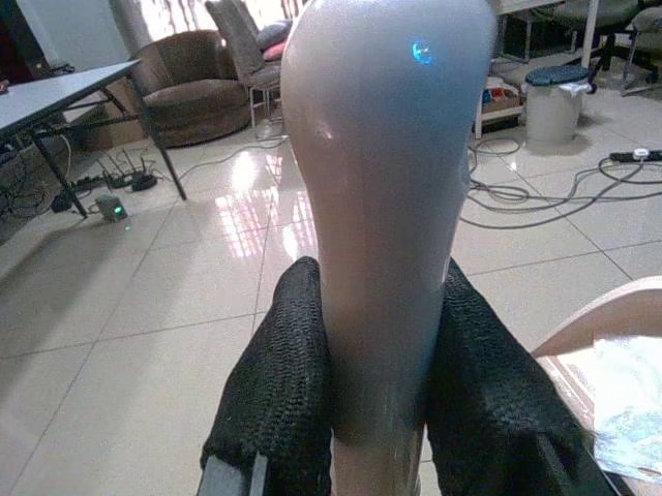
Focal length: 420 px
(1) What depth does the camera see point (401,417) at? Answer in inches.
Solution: Looks like 3 inches.
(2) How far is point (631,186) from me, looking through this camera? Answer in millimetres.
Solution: Looks like 1384 millimetres.
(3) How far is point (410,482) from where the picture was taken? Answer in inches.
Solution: Approximately 4 inches.
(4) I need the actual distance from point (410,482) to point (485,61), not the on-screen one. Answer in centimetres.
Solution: Roughly 9 centimetres in a straight line.
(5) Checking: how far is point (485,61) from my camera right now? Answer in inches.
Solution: It's about 3 inches away.
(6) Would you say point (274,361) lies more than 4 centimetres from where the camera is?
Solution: yes
